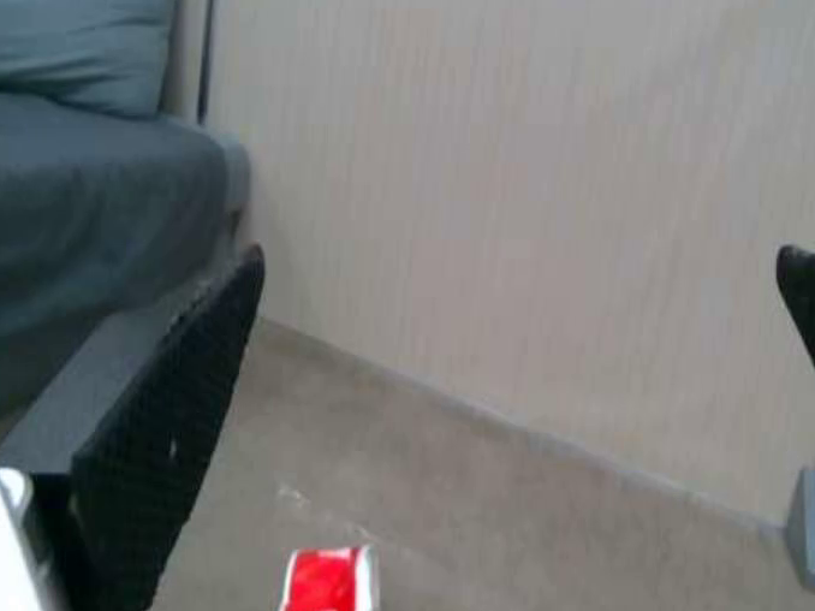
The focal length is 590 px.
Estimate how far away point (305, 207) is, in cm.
126.2
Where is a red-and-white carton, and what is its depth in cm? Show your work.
Position in the image: (328, 591)
Edge pixels: (280, 595), (379, 590)
Size in the image = √((379 - 280)² + (595 - 590)²) = 99 px
Physical size ≈ 10.8 cm
Depth = focal length × physical size / size in the image = 590 × 10.8 / 99 = 64.4 cm
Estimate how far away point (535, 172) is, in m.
1.130
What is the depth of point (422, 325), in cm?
123.9
